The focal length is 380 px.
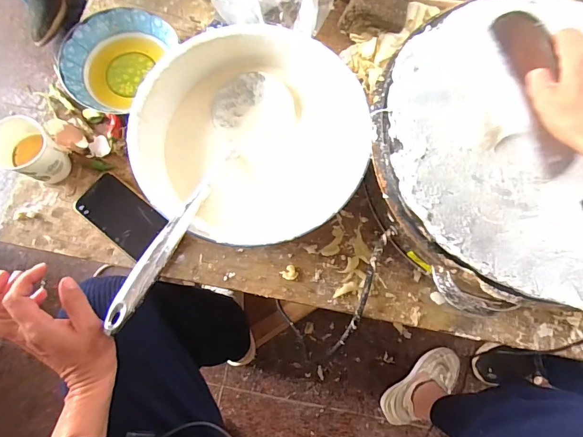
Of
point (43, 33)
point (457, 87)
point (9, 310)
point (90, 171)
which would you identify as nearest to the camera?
point (9, 310)

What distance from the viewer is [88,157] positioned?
0.581 m

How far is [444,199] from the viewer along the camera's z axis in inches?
15.85

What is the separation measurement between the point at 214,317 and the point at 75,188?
30.1cm

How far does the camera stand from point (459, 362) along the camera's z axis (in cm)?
91.0

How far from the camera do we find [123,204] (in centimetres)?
54.6

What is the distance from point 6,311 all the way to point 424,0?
711 millimetres

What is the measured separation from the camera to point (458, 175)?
1.335 ft

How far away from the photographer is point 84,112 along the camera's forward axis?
59.4 cm

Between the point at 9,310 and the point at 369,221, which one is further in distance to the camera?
the point at 369,221

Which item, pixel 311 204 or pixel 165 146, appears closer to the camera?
pixel 311 204

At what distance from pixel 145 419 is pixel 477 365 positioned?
2.621ft

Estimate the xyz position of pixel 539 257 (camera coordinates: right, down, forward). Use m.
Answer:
(0.252, 0.039, 0.383)

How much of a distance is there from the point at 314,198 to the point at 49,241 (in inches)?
15.18

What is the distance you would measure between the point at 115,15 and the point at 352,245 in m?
0.507

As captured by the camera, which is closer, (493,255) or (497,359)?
(493,255)

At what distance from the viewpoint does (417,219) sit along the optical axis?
402 mm

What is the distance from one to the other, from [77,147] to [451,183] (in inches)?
20.30

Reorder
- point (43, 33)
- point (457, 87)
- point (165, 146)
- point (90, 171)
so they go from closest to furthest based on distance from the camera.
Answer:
point (457, 87)
point (165, 146)
point (90, 171)
point (43, 33)

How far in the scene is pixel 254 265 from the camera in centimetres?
53.3

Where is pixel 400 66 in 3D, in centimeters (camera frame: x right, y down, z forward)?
(12.8, -17.8, 44.5)

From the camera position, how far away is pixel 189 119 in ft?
1.741

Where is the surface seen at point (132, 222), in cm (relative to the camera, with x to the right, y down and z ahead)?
(-22.3, 0.5, 54.1)
